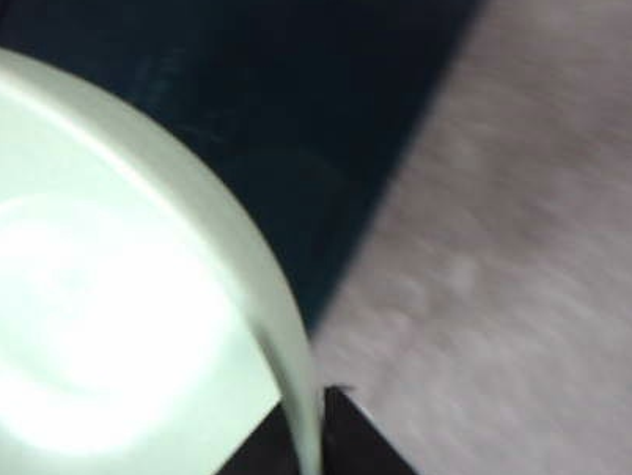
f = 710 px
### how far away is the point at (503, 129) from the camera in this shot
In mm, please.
246mm

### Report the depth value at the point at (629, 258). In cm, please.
24.4cm

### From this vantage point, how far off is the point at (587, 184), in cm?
24.4cm

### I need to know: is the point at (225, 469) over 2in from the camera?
yes

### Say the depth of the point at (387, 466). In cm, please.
9.5cm

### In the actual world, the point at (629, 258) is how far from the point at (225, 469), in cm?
19.3cm

